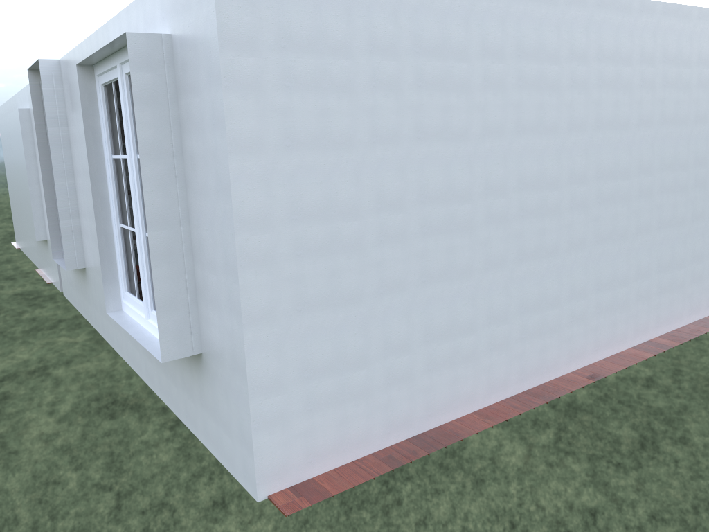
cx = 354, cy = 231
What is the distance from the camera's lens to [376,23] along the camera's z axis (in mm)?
3622

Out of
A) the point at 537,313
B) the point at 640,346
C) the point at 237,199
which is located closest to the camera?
the point at 237,199

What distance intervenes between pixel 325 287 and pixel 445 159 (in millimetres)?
1195

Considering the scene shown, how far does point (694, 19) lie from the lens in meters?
5.56

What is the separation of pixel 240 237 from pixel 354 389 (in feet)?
4.08

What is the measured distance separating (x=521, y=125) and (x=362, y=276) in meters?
1.68

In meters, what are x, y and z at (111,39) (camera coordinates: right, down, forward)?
(-1.90, -1.50, 4.79)

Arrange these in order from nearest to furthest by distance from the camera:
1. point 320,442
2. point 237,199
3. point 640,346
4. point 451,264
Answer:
point 237,199
point 320,442
point 451,264
point 640,346

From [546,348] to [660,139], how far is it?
220 centimetres

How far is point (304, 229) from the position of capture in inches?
137

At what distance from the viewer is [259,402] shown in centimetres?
343

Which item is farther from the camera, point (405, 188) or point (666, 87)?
point (666, 87)

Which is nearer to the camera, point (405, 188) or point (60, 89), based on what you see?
point (405, 188)

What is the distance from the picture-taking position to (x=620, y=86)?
16.5 ft

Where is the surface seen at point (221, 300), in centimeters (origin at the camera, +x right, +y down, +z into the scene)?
(-77, 40, 354)

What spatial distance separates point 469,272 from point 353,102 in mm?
1482

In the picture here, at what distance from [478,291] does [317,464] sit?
1.60 metres

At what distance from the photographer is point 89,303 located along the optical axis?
711 cm

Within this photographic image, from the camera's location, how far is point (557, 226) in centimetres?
475

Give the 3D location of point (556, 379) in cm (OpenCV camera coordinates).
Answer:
(161, 118, 490)

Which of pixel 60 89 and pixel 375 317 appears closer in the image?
pixel 375 317

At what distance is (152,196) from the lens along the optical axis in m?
3.68

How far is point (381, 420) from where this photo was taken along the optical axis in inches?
155
